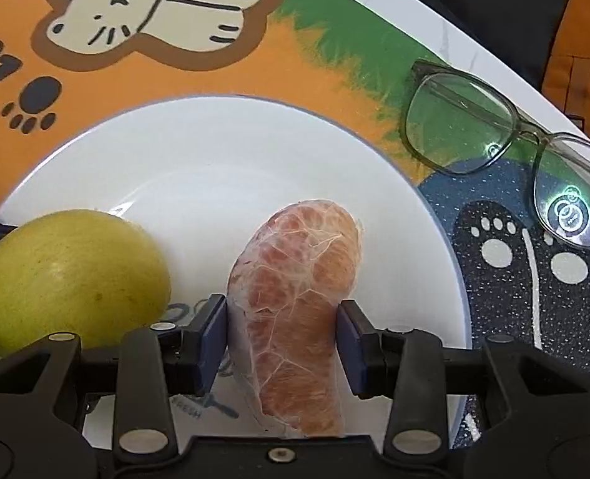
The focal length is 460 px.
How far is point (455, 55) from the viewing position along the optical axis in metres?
0.25

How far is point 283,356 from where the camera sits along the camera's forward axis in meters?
0.13

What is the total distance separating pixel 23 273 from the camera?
136 millimetres

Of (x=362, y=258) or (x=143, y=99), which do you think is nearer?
(x=362, y=258)

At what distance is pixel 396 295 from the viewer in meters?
0.17

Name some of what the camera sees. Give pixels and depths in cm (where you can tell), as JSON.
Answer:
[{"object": "glasses", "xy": [467, 122]}, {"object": "peeled pomelo segment", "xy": [293, 282], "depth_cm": 14.1}, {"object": "peeled citrus segment", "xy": [293, 314], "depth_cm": 13.7}]

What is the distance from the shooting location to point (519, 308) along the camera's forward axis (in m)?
0.19

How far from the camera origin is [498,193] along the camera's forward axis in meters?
0.21

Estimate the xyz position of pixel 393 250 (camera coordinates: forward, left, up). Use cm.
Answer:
(17.3, -3.7, -0.5)

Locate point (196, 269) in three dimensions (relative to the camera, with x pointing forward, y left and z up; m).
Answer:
(0.198, 0.042, -0.013)

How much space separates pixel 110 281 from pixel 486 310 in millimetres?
152

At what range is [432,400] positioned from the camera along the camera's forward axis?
0.07 meters

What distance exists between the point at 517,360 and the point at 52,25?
37.0 centimetres

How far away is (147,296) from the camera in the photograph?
15.7 centimetres

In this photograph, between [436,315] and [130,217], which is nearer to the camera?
[436,315]

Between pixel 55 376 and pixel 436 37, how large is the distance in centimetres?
27.3

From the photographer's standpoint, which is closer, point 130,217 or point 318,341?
point 318,341

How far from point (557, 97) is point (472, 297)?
11.88 inches
